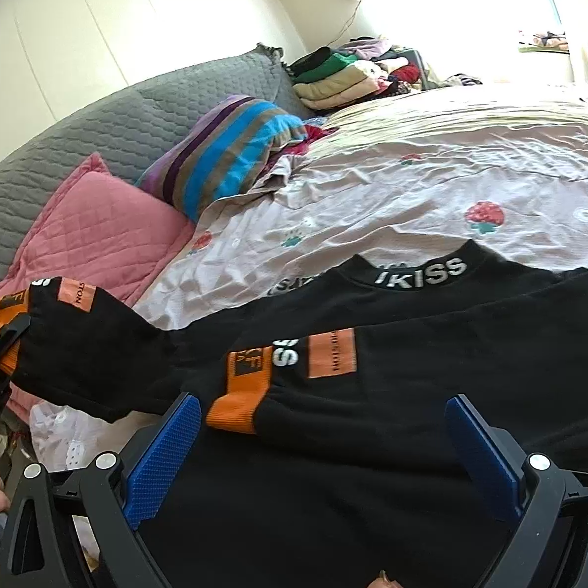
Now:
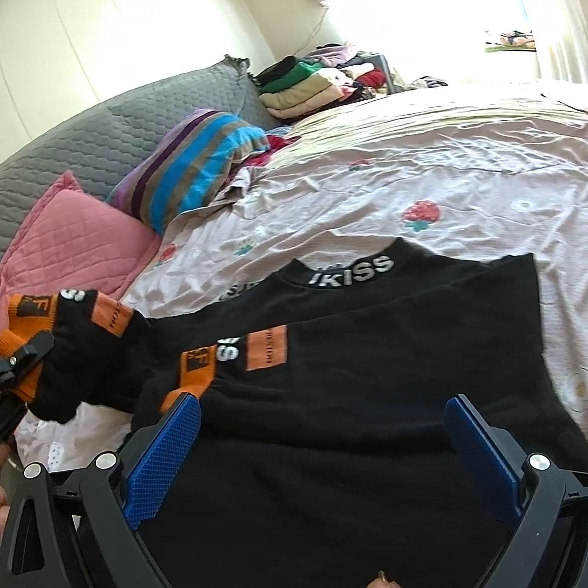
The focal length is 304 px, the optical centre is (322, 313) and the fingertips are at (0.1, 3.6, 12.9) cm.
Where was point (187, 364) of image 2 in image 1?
[236, 367]
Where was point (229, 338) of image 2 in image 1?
[286, 339]
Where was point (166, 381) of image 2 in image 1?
[208, 384]
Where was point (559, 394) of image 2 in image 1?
out of view
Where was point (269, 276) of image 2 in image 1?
[327, 272]
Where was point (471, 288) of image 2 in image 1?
[550, 300]
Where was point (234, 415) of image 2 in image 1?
[300, 431]
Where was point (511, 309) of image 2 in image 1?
out of view
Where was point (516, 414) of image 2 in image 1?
out of view
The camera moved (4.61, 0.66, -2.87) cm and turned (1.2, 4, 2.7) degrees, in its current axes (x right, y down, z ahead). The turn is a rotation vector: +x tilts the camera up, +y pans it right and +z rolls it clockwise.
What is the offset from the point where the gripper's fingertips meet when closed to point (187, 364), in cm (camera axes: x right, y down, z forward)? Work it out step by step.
Match in image 1: (236, 367)
Lens distortion: too large to triangulate
Depth by eye ≈ 30.6 cm
Right of the camera ≈ -14.8 cm
Down from the camera ≈ 5.6 cm
Offset = (right, down, depth) − fingertips = (-14.8, 5.6, 30.6) − (0.1, 3.6, 12.9) = (-14.9, 2.0, 17.7) cm
Between the fingers? no
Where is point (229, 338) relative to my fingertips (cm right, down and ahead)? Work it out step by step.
Match in image 1: (286, 339)
Lens distortion: small
With the camera's turn undone = (286, 339) rotated by (-1.2, -4, -2.7) degrees = (266, 348)
Shift in x = 266 − 229 = 37 px
Pixels from centre = 266 − 322 = -56 px
Depth = (focal length × move right − pixels from centre × move ahead) ÷ shift = (304 × 4.61 − (-56) × (-2.87)) ÷ 37 = (1401.44 − 160.72) ÷ 37 = 1240.72 ÷ 37 = 33.5 cm
Right of the camera ≈ -10.6 cm
Down from the camera ≈ 2.8 cm
Offset = (right, down, depth) − fingertips = (-10.6, 2.8, 33.5) − (0.1, 3.6, 12.9) = (-10.7, -0.8, 20.6) cm
Between the fingers? no
